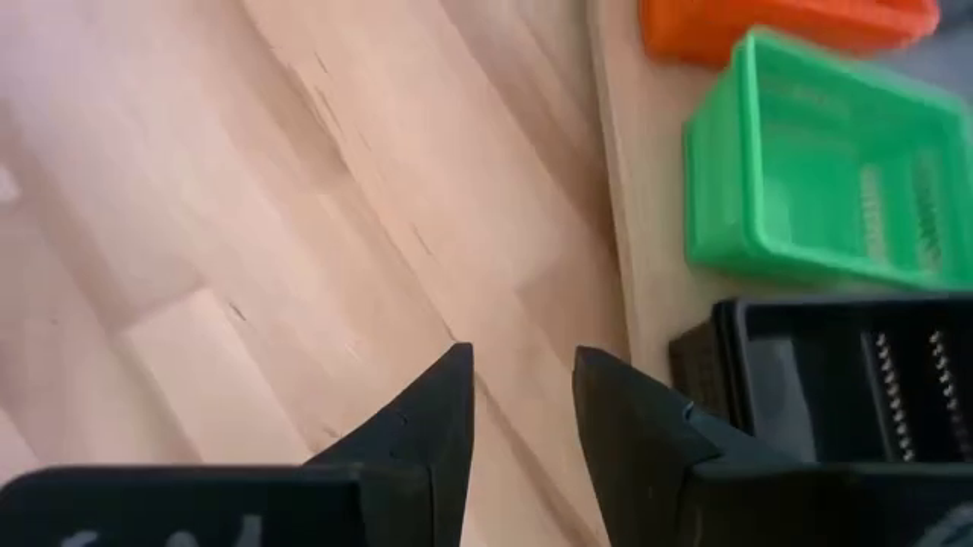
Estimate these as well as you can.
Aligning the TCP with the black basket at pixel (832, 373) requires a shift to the right.
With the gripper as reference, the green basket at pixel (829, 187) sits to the right.
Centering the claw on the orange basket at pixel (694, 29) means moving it 4.1 inches to the right and 3.4 inches up.
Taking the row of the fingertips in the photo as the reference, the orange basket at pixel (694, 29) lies above it.
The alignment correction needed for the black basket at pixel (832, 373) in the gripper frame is 6.4 inches to the right and 3.0 inches down.
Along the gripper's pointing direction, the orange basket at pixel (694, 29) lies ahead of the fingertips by 8.0 inches.
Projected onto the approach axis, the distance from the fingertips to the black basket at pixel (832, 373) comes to 4.6 inches.
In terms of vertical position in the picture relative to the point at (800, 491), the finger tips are further up.
